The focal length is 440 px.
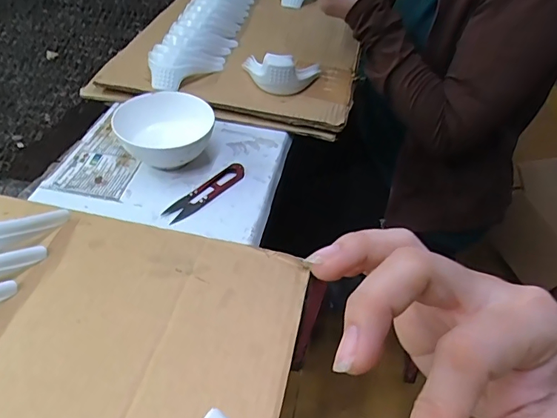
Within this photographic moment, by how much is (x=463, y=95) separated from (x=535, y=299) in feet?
1.623

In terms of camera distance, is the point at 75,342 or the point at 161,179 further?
the point at 161,179

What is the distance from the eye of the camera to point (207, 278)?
368 mm

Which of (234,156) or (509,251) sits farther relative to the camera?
(509,251)

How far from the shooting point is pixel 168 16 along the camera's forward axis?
0.806m

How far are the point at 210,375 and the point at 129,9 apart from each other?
2.936 feet

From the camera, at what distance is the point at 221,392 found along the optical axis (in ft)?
0.983

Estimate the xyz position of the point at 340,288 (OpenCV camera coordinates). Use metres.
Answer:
(0.153, 0.198, 1.098)

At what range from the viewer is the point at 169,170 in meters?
0.547

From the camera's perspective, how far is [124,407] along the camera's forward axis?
290mm

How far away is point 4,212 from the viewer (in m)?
0.406

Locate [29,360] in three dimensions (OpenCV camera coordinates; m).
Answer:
(-0.173, 0.106, 0.308)

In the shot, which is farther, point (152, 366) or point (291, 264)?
point (291, 264)

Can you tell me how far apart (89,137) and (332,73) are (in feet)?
1.247

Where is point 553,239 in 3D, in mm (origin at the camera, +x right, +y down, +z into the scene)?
(748, 82, 1202)

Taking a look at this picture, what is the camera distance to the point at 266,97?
643mm

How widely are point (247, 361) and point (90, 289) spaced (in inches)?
5.51

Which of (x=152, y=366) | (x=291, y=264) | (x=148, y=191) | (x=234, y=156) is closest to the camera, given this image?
(x=152, y=366)

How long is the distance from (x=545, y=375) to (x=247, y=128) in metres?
0.511

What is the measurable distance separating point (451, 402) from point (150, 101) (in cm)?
52.3

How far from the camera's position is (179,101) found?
56.4cm

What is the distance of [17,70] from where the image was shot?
0.776m

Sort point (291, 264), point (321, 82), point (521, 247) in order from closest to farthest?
point (291, 264) < point (321, 82) < point (521, 247)
